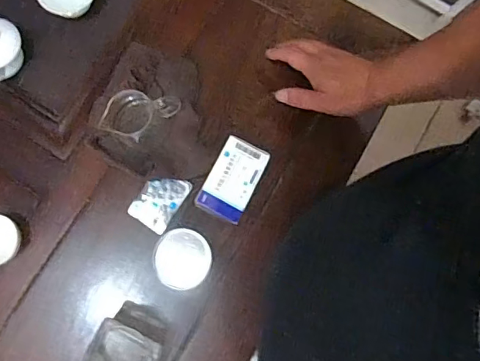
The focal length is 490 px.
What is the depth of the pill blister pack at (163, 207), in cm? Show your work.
Edges: (188, 181), (154, 233)
True size ≈ 8.7 cm
Size in pixels = √((188 - 154)² + (233 - 181)²) = 62 px
Depth = focal length · true size / size in pixels = 490 · 8.7 / 62 = 68.8 cm
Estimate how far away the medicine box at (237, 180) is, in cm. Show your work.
Edges: (249, 143), (214, 215)
True size ≈ 11.4 cm
Size in pixels = √((249 - 214)² + (215 - 143)²) = 80 px
Depth = focal length · true size / size in pixels = 490 · 11.4 / 80 = 69.8 cm
